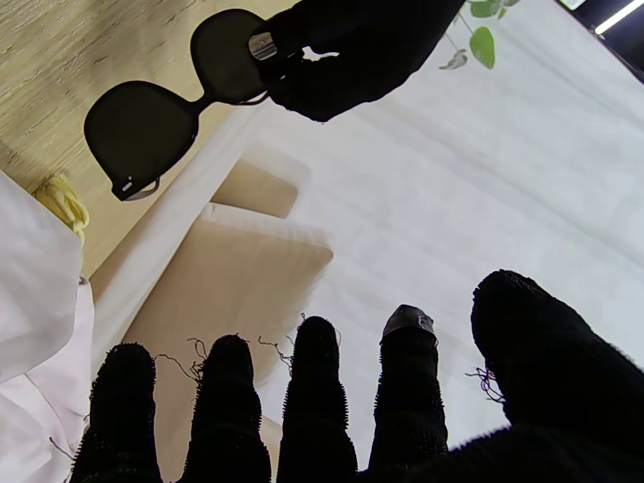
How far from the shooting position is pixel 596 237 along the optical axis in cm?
77.8

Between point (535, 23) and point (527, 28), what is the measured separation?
0.103 ft

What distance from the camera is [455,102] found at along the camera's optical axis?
796 mm

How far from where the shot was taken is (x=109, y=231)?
1.345ft

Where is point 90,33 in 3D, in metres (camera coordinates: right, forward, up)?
(-0.143, 0.217, 0.129)

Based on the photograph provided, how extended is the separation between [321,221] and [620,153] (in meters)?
0.795

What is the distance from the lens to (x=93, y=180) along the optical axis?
318mm

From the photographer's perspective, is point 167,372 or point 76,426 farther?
point 167,372

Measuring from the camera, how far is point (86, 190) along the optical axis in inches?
12.49

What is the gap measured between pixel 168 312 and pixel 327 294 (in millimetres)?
235

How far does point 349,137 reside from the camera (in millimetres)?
677

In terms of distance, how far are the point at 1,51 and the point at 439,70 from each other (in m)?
0.825

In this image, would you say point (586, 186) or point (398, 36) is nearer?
point (398, 36)

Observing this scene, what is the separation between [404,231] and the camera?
25.40 inches

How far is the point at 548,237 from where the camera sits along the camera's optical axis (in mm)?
739

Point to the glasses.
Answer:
(145, 127)

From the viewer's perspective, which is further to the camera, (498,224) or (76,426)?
(498,224)

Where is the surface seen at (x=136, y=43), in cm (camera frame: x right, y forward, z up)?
(-13.7, 26.3, 14.6)
